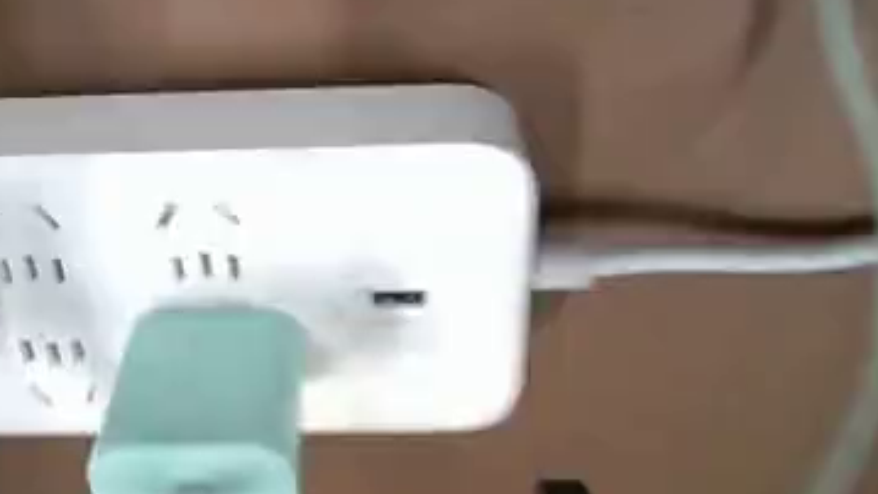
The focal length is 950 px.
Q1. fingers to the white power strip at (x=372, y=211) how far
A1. 6.9 centimetres

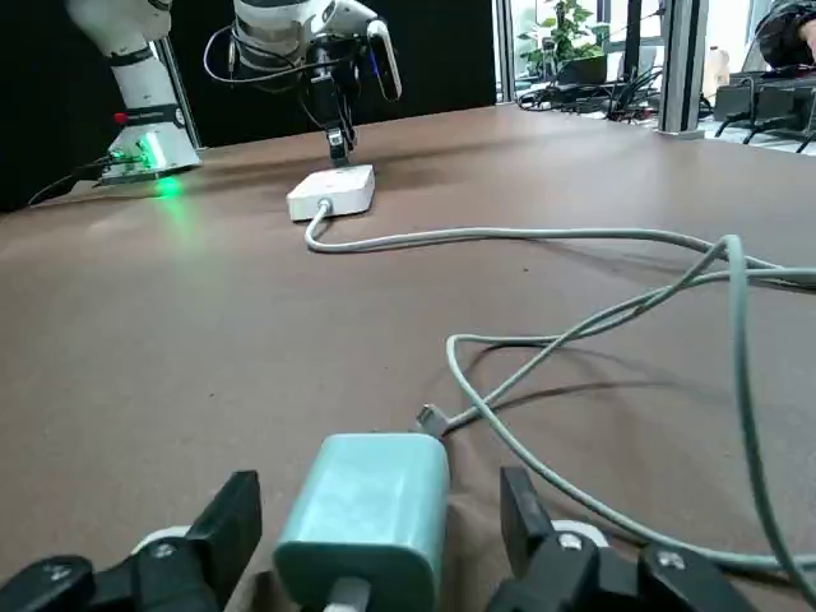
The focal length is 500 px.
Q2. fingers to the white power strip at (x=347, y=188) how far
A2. 42.8 centimetres

